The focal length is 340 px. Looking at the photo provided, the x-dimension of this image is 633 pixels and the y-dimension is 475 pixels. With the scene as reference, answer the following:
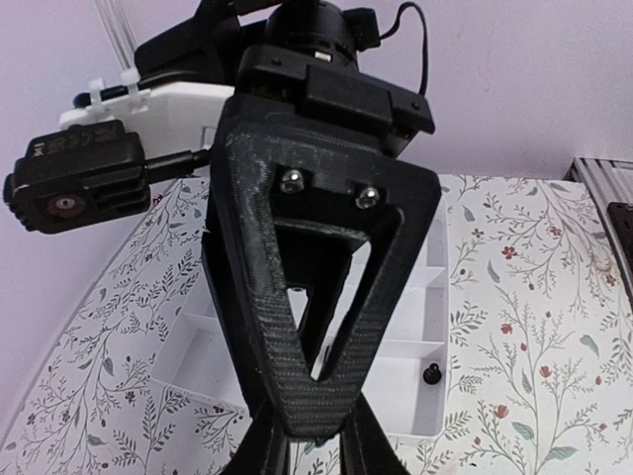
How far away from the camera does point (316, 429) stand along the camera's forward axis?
7.1 centimetres

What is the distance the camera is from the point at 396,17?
36.3 centimetres

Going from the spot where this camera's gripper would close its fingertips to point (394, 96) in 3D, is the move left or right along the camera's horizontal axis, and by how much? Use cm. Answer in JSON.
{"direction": "right", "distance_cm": 2.5}

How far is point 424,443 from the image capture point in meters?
0.221

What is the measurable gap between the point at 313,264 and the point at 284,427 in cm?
7.7

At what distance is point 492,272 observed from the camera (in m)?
0.323

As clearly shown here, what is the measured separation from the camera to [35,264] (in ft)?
1.225

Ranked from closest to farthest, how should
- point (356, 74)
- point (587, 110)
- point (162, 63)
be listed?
point (356, 74) < point (162, 63) < point (587, 110)

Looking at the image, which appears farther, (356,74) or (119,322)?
(119,322)

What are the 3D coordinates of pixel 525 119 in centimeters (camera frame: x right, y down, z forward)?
(31.3, -16.7, 41.2)

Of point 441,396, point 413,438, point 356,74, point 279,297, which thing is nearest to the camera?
point 279,297

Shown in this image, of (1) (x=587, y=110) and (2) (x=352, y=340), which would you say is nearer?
(2) (x=352, y=340)

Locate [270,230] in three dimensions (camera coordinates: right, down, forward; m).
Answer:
(-0.010, -0.001, 0.078)

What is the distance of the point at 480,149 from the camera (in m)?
0.467

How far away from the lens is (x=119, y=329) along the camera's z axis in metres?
0.376

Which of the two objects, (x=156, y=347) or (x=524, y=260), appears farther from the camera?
(x=156, y=347)

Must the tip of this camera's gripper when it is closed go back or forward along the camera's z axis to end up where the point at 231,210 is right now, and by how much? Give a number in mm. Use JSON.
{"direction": "back", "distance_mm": 17}

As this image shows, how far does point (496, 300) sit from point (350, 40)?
27.2 centimetres

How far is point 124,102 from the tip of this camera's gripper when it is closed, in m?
0.118

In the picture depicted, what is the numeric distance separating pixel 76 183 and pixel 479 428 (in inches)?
11.88

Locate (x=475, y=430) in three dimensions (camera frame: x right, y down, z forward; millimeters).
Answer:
(130, 159, 218)

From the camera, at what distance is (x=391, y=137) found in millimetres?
106

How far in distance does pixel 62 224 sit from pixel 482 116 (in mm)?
501

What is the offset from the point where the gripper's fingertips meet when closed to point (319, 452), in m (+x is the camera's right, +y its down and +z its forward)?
(0.005, 0.128, 0.142)

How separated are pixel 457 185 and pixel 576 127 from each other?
0.748 ft

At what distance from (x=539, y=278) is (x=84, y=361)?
1.800 feet

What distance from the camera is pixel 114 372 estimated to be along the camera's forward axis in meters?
0.327
